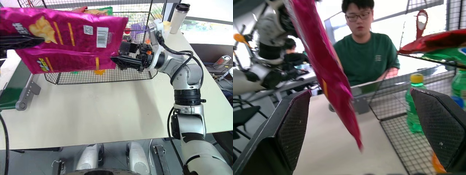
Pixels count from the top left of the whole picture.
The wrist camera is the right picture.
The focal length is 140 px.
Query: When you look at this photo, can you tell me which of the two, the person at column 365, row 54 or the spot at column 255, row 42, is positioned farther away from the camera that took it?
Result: person at column 365, row 54
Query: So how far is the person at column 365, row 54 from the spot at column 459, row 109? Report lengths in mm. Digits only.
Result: 861
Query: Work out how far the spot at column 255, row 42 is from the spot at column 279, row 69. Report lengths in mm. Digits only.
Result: 81
